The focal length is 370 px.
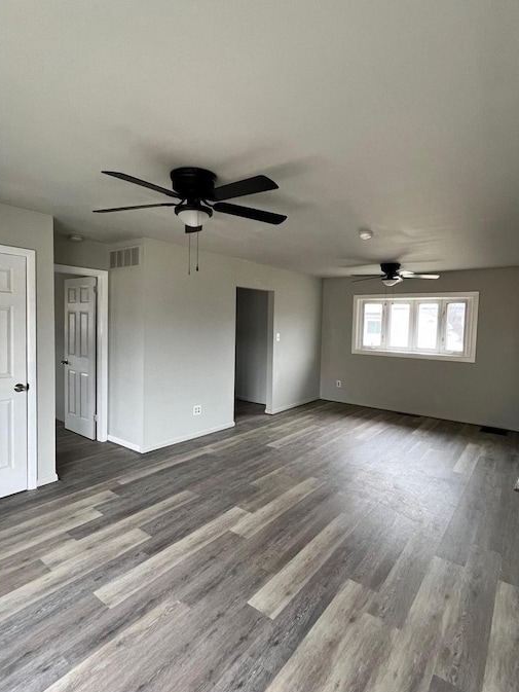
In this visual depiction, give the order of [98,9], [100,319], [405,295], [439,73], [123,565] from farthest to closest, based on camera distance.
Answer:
1. [405,295]
2. [100,319]
3. [123,565]
4. [439,73]
5. [98,9]

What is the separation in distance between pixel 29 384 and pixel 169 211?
2.01 m

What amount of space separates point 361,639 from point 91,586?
1.55m

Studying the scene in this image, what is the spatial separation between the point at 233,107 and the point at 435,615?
283cm

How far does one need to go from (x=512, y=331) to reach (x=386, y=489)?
3.72 m

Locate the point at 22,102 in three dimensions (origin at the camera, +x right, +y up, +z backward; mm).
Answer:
(-1059, 1088, -1613)

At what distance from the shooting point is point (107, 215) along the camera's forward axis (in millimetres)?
3350

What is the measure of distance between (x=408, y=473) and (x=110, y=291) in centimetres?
413

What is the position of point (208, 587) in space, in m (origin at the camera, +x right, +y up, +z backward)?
(-0.31, -1.45, -2.24)

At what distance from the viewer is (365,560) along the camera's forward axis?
2546 mm

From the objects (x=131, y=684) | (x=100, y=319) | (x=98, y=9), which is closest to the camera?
(x=98, y=9)

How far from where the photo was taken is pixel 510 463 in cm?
441

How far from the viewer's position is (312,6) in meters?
1.11

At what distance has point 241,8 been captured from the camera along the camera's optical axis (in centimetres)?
112

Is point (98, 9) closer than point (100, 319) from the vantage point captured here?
Yes

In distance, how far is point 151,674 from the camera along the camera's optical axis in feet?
5.55

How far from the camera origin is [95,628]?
1.92m

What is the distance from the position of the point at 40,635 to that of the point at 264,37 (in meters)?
2.82

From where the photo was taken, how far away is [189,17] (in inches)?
45.3

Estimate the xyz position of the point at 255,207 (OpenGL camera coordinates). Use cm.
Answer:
(-3, 114, -300)

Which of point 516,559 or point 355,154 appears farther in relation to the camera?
point 516,559

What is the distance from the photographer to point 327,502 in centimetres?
333

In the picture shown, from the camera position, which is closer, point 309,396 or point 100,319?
point 100,319
